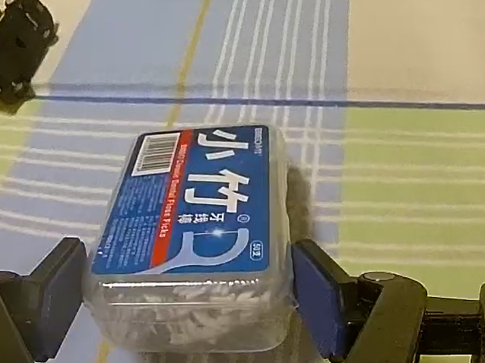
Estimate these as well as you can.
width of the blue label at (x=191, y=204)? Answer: Approximately 4.0 cm.
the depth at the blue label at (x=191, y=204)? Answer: Estimated at 14.1 cm.
